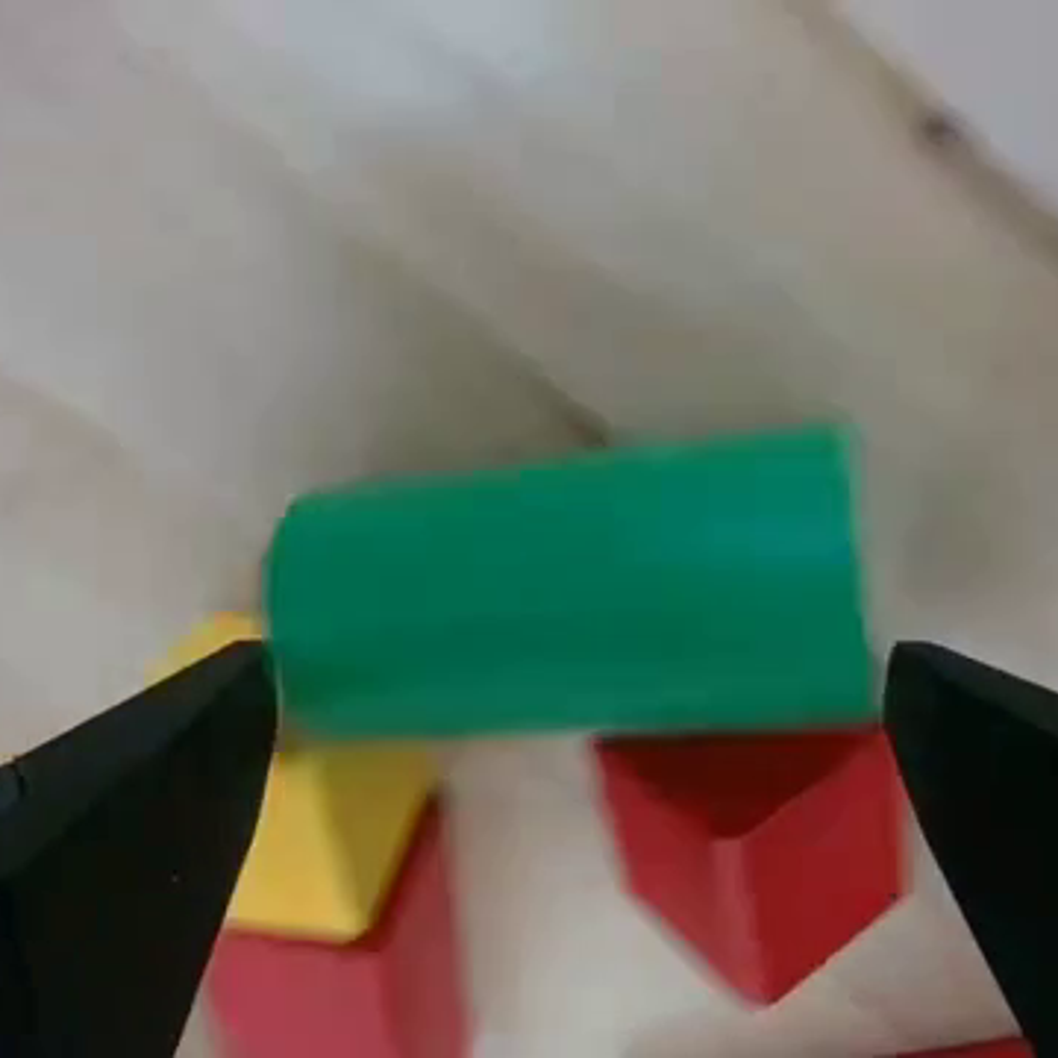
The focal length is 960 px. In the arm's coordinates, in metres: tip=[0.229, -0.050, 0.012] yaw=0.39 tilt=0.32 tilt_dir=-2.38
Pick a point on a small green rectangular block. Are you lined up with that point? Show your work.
Small green rectangular block: at (568, 580)
Going straight down, the gripper lands at: (604, 689)
Gap right in the image: about -0.003 m
Gap up in the image: about 0.019 m
Image right, in the arm's axes = (cos(yaw), sin(yaw)) = (cos(0.39), sin(0.39)) = (0.925, 0.380)
Image up, in the arm's axes = (-sin(yaw), cos(yaw)) = (-0.380, 0.925)
Move = gap right * image right + gap up * image up = -0.003 * (0.925, 0.380) + 0.019 * (-0.380, 0.925) = (-0.010, 0.016) m
New position = tip + move = (0.229, -0.050) + (-0.010, 0.016) = (0.219, -0.034) m
Length of the move = sqrt((-0.010)^2 + 0.016^2) = 0.019 m
Lined up (within 0.02 m)? 0.019 < 0.02, so yes
